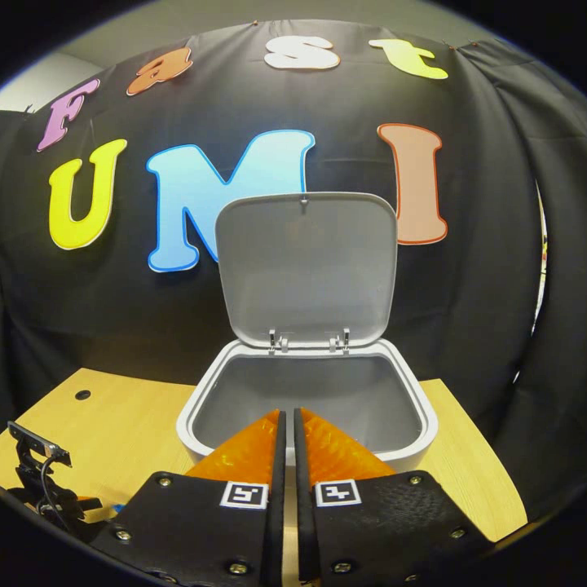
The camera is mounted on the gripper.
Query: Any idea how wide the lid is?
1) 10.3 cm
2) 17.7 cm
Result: 2
